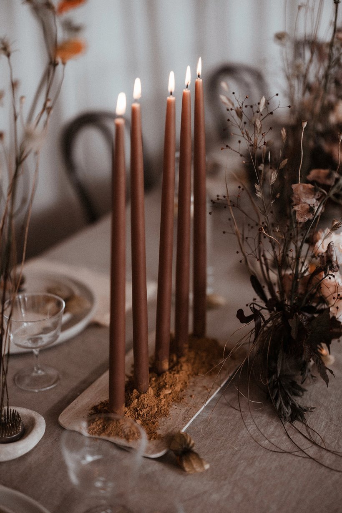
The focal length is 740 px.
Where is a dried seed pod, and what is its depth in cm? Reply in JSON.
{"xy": [192, 463], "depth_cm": 69.9}
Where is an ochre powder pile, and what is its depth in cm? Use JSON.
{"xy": [167, 385], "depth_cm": 78.1}
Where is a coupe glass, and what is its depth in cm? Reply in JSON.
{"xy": [34, 335], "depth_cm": 80.7}
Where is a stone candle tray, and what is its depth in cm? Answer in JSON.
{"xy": [177, 411], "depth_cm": 75.5}
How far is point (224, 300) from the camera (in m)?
1.002
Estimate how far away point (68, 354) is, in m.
0.886
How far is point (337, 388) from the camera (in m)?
0.808
